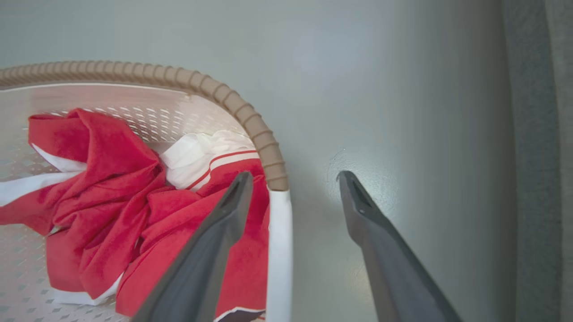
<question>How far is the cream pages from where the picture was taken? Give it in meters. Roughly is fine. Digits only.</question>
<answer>not in view</answer>
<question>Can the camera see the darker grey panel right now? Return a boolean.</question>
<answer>true</answer>
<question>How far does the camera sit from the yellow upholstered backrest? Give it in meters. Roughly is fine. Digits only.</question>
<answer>can't see any yellow upholstered backrest</answer>
